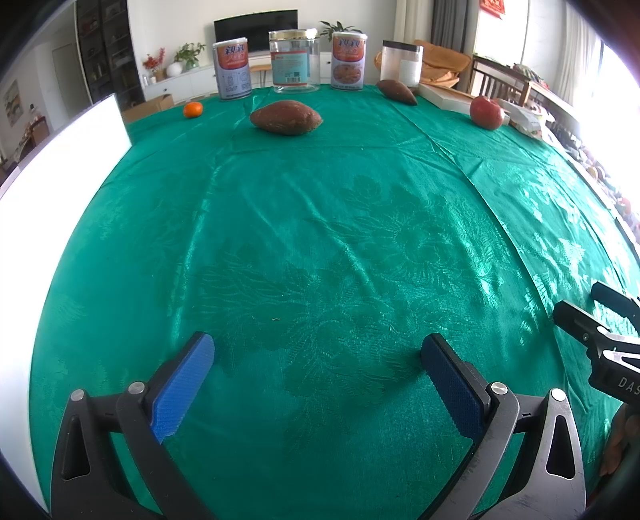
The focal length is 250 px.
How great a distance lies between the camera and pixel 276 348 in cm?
10.7

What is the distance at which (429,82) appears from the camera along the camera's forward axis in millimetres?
1183

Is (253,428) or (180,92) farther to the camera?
(180,92)

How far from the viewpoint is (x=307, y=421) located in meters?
0.09

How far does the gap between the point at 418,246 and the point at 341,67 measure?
1.230 ft

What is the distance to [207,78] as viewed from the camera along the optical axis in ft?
5.83

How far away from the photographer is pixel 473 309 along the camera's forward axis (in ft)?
0.38

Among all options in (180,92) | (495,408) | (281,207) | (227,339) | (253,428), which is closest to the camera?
(495,408)

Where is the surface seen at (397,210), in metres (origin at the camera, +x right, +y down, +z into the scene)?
(0.055, -0.038, 0.162)

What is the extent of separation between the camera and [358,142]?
22.4 cm

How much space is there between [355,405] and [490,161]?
0.30m

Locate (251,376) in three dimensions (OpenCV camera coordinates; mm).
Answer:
(-29, 49, 99)

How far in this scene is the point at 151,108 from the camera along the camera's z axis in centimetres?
163.1

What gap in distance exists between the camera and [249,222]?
6.09 inches

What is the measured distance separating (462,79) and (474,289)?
2482 mm

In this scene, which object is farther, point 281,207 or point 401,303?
point 281,207

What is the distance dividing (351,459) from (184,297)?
0.379 feet

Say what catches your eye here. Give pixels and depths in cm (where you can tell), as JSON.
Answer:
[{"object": "red apple", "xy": [486, 113], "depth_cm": 27.9}, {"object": "brown sweet potato", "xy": [285, 117], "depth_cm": 20.9}, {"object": "clear jar", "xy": [294, 61]}, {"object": "clear canister", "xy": [401, 63]}, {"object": "green tablecloth", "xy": [320, 223], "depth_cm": 15.4}, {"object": "white board", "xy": [60, 168]}]
